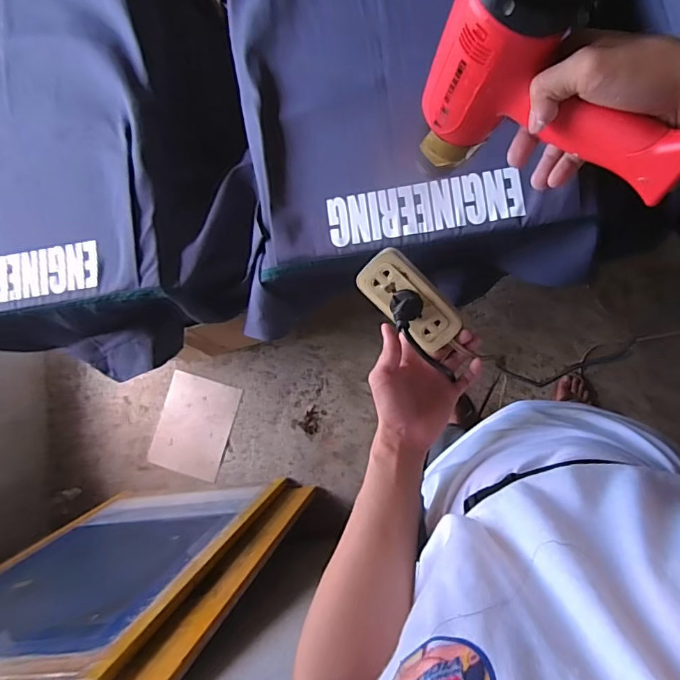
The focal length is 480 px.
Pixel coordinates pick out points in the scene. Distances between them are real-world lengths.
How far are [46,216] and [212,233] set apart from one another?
21.2 centimetres

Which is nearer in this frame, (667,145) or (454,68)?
(667,145)

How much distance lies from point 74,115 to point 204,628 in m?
0.854

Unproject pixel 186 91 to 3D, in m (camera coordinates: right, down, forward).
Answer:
(-0.204, -0.355, 0.722)

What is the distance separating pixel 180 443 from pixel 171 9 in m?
1.223

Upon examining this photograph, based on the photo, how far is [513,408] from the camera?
0.595 meters

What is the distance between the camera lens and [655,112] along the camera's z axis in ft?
0.872

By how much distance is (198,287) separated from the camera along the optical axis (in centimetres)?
69.6

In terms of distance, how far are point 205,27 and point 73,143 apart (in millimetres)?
265

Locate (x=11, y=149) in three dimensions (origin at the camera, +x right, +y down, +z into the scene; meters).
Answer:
(-0.426, -0.261, 0.738)

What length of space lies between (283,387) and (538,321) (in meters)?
0.805

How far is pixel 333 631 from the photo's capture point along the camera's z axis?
0.401m

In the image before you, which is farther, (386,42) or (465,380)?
(386,42)

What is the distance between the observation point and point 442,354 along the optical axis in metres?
0.534

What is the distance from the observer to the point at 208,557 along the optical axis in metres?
1.105

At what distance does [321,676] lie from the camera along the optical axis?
15.06 inches

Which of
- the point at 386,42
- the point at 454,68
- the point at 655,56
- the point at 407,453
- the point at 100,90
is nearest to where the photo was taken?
the point at 655,56

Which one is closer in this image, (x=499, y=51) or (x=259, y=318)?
(x=499, y=51)

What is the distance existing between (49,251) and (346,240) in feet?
1.302

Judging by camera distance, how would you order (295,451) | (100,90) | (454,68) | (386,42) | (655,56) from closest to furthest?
1. (655,56)
2. (454,68)
3. (386,42)
4. (100,90)
5. (295,451)

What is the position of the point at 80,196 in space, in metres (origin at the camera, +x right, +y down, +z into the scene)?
(-0.324, -0.191, 0.698)

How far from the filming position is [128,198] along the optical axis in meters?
0.676

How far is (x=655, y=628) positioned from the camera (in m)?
0.206
